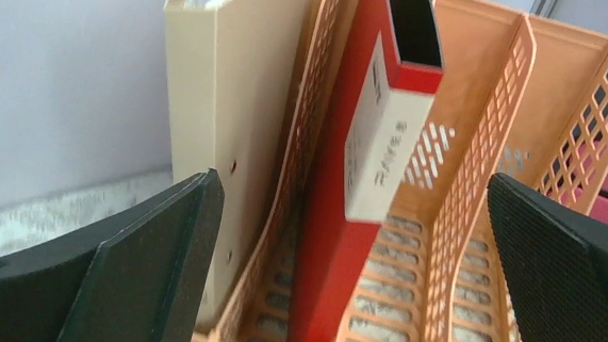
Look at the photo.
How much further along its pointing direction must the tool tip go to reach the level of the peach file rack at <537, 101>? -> The fingertips would come level with the peach file rack at <537, 101> after a forward move of 8.2 in.
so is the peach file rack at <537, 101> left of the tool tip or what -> No
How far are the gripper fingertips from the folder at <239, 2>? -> The separation between the fingertips and the folder at <239, 2> measures 4.4 in.
